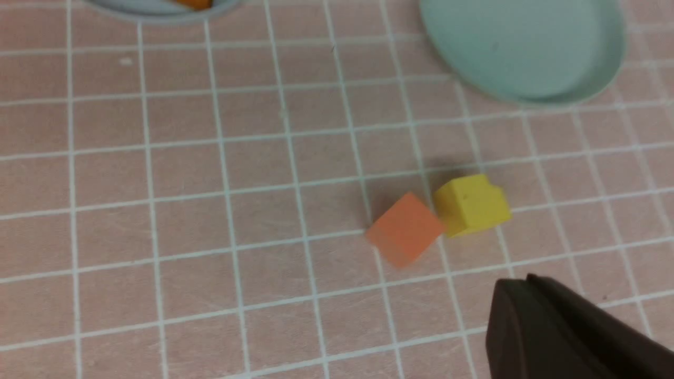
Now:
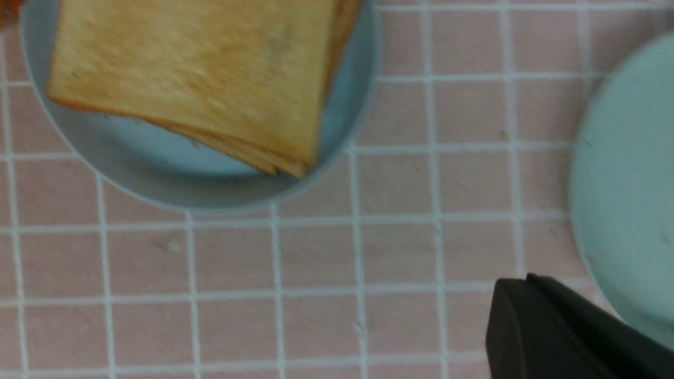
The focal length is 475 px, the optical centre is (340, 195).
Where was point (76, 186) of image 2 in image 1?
[46, 23]
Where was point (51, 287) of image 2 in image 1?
[21, 91]
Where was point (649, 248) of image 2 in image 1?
[488, 53]
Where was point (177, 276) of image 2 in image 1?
[130, 81]
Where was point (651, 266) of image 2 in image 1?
[492, 64]
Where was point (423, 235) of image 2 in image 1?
[324, 51]
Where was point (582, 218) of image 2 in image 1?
[436, 36]
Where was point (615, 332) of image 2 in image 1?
on the gripper
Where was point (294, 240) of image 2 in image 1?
[224, 56]
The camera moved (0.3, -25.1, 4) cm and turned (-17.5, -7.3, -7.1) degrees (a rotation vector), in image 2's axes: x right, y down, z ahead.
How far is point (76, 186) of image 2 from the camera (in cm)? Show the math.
In image 1: (46, 23)
Lens distortion: small
Corrected for the turn = (46, 23) rotated by (17.5, 7.3, 7.1) degrees = (114, -185)
Shift in y = -185 - 186 = -371 px
Pixels from centre = -185 - 195 = -380 px
Depth = (focal length * move down - pixels from centre * move ahead) / shift = (475 * (-25.1) - (-380) * 4) / (-371) = (-11922.5 - (-1520)) / (-371) = -10402.5 / (-371) = 28.0 cm
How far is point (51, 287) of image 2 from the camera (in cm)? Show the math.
In image 1: (21, 91)
Lens distortion: small
Corrected for the turn = (21, 91) rotated by (17.5, 7.3, 7.1) degrees = (92, -102)
Shift in y = -102 - 287 = -389 px
Pixels from centre = -102 - 195 = -297 px
Depth = (focal length * move down - pixels from centre * move ahead) / shift = (475 * (-25.1) - (-297) * 4) / (-389) = (-11922.5 - (-1188)) / (-389) = -10734.5 / (-389) = 27.6 cm
